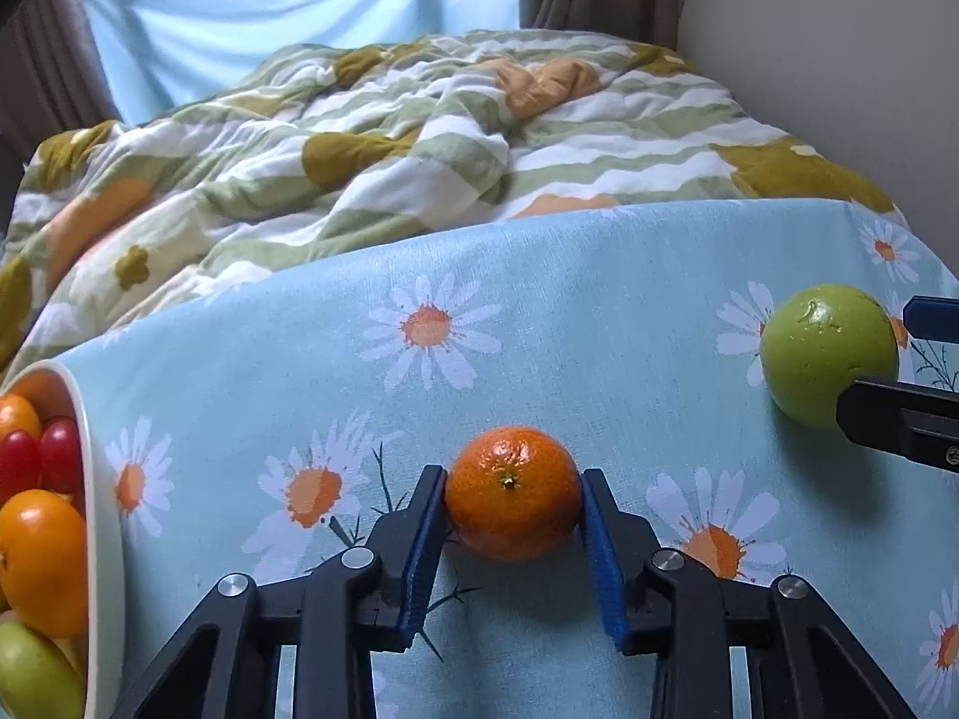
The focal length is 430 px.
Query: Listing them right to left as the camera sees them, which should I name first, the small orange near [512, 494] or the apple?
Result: The apple.
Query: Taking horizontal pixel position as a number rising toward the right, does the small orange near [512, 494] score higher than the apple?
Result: No.
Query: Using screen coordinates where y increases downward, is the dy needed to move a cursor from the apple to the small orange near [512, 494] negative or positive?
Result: Positive.
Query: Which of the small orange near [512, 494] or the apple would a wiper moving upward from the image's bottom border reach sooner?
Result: The small orange.
